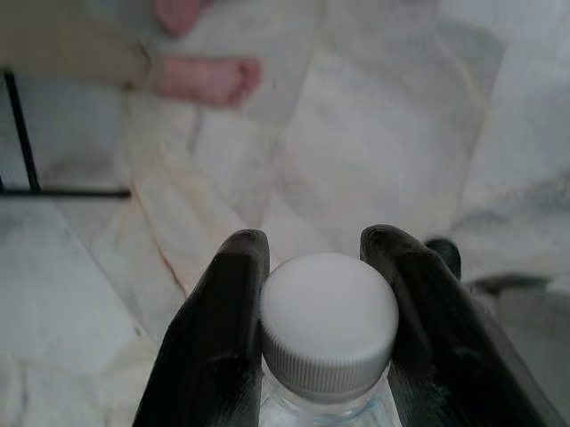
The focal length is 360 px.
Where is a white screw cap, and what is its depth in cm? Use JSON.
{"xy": [327, 326], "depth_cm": 6.6}
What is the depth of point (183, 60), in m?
0.72
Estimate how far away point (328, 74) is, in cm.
69.6
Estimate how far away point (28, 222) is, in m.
0.88
